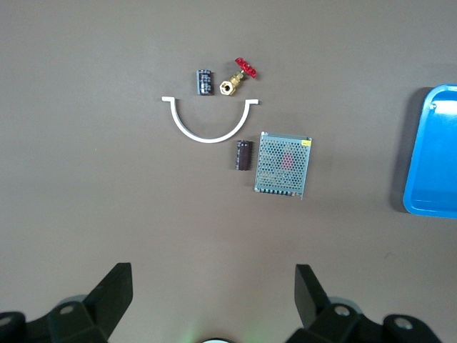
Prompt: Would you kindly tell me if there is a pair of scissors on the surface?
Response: No, there isn't.

Prompt: What movement along the gripper's own three axes takes its tips to the white arch at pixel (208, 140), in meters?
Response: left: 0.038; up: 0.097; forward: 0.424

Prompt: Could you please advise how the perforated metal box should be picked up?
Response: Grip it firmly by opposite sides.

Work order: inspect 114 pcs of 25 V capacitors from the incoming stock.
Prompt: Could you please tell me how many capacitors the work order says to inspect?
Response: 114 pcs

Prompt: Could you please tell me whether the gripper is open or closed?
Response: The gripper is open, with its two fingers spread wide apart.

Prompt: Please report the left/right offset of the capacitor at pixel (245, 154) from the gripper. Answer in meters.
Response: right: 0.040

Prompt: So how far away from us is the capacitor at pixel (245, 154) in this picture, in meters?
Response: 0.578

